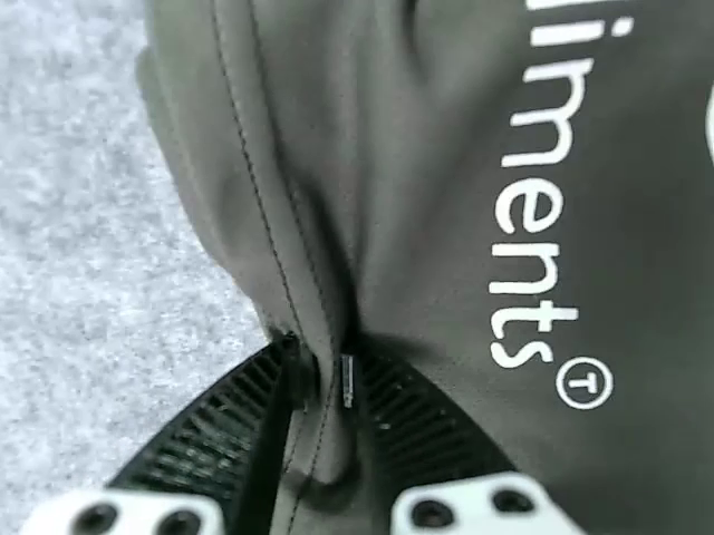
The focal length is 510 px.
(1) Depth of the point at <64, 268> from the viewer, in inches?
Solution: The camera is 5.0 inches from the point at <64, 268>.
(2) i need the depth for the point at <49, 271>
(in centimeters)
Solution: It's 12.7 centimeters away.
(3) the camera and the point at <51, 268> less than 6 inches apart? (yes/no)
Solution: Yes
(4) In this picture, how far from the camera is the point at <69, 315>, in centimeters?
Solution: The camera is 13.1 centimeters from the point at <69, 315>.
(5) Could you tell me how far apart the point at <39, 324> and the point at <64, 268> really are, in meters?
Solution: roughly 0.018 meters
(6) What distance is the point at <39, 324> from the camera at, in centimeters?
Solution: The point at <39, 324> sits about 13.2 centimeters away.
